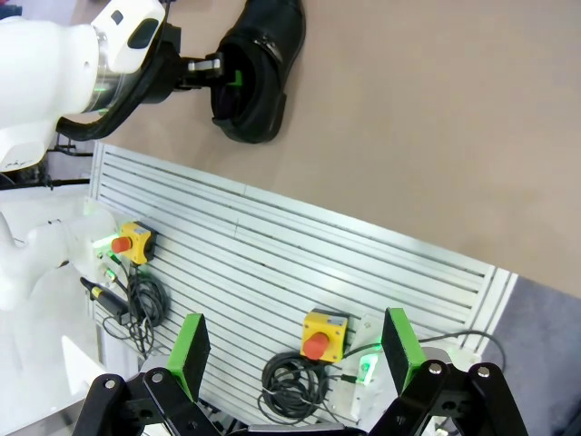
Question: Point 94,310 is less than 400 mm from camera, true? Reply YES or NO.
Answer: NO

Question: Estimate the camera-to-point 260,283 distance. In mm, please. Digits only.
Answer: 660

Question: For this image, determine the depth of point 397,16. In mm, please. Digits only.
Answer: 363

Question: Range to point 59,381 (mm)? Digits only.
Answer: 1764

